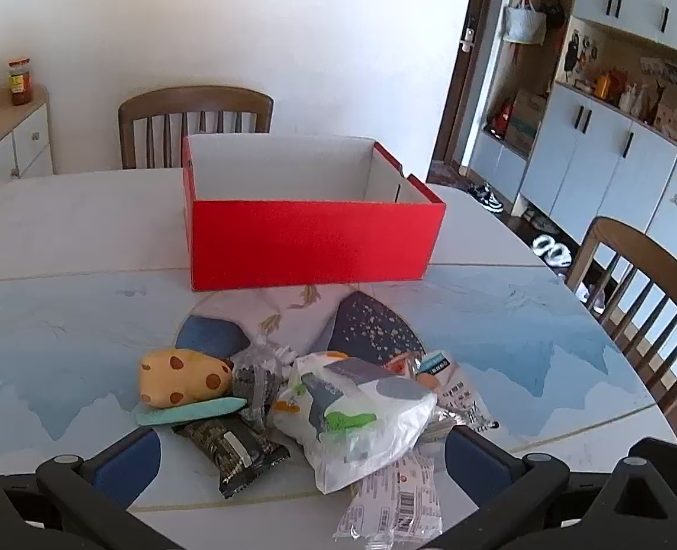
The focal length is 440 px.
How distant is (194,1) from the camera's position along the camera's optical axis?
3.403ft

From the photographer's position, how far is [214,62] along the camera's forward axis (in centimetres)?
116.6

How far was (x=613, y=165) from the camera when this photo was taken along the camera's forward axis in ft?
6.51

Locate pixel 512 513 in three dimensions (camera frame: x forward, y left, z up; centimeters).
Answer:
(6.8, -3.3, -4.2)

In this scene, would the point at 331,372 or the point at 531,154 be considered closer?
the point at 331,372

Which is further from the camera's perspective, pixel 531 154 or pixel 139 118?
pixel 531 154

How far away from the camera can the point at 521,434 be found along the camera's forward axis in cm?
37.2

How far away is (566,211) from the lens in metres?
2.37

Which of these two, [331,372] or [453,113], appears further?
[453,113]

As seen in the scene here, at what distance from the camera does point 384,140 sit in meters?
1.48

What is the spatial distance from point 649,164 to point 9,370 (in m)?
2.42

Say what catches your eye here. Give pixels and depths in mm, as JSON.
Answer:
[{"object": "red box", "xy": [317, 250], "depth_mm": 471}]

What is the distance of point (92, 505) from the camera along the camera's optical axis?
0.213 feet

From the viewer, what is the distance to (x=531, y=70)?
2.70 m

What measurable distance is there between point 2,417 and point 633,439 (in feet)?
2.04

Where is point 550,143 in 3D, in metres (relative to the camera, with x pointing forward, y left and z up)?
(2.434, -1.306, 0.832)

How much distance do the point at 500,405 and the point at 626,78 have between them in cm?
269.2

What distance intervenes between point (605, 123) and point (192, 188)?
7.799 ft
